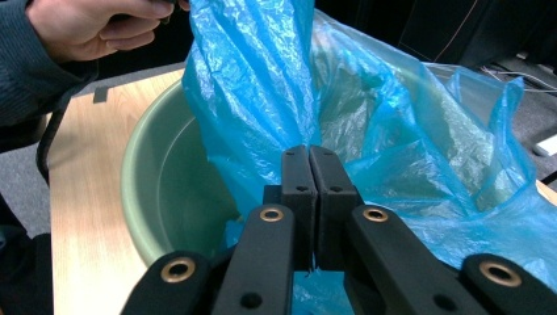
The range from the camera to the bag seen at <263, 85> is 13.9 centimeters.
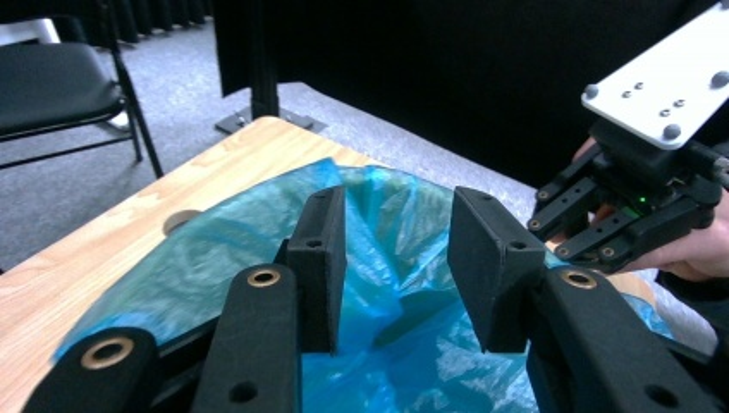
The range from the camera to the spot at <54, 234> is 109.8 centimeters.
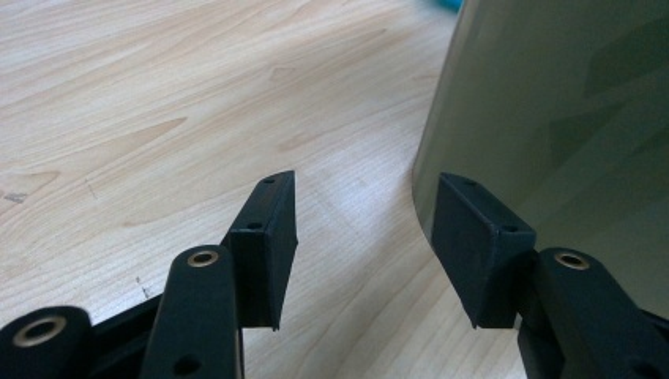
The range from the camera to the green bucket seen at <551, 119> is 10.7 centimeters.
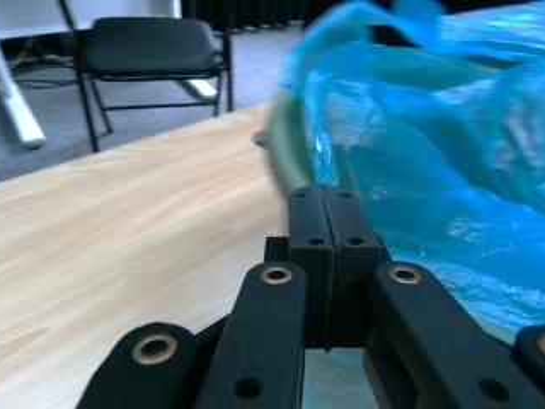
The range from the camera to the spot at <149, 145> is 47.0 centimeters.
